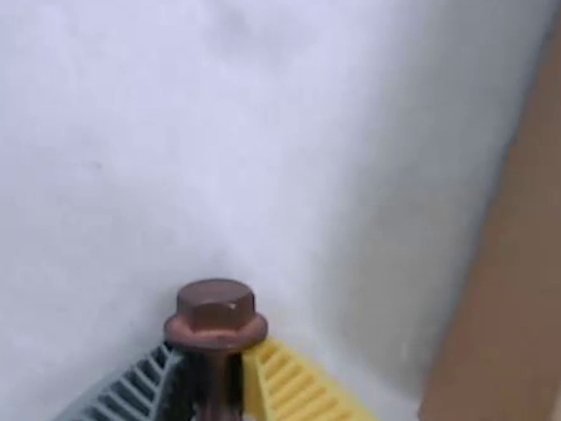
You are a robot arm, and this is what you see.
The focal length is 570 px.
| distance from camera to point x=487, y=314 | 11.6 centimeters |
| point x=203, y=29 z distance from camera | 11.9 centimeters |
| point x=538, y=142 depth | 11.9 centimeters |
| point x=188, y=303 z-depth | 11.2 centimeters |
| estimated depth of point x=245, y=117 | 12.2 centimeters |
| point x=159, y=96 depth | 11.9 centimeters |
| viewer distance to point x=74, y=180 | 11.9 centimeters |
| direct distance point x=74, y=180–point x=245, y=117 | 3.9 centimeters |
